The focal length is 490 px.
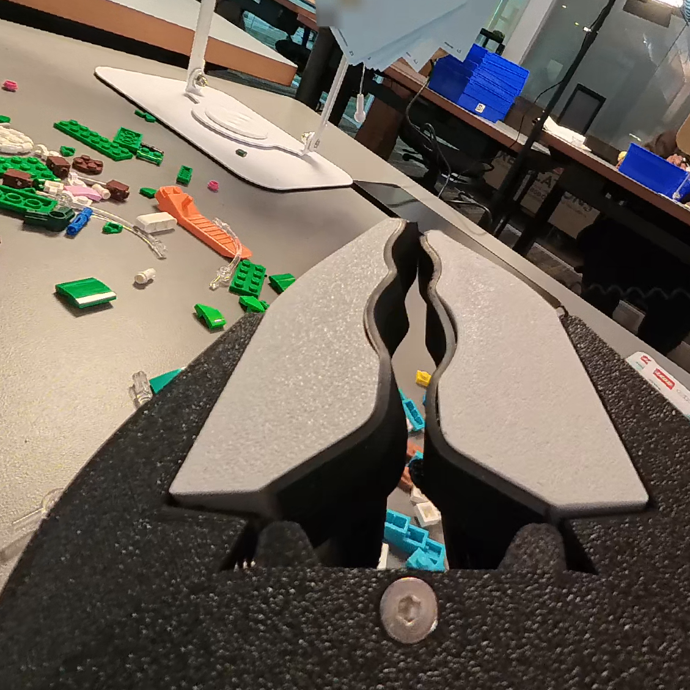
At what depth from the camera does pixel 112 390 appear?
0.202m

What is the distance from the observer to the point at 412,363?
11.64 inches

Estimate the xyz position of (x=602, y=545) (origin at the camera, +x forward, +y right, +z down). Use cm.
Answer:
(5.9, 3.1, 2.3)

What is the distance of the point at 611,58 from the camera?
306.3 centimetres

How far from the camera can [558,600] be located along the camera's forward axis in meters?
0.052

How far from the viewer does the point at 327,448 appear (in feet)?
0.240

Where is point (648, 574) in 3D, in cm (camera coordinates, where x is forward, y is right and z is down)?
(5.6, 3.5, 2.5)

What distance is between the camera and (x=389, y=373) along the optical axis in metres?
0.082

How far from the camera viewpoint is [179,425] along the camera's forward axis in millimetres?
79

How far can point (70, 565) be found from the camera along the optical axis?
6.6 centimetres

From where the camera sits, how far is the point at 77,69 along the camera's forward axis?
0.448 meters

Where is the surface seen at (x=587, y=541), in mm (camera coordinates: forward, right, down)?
(60, 30, 23)
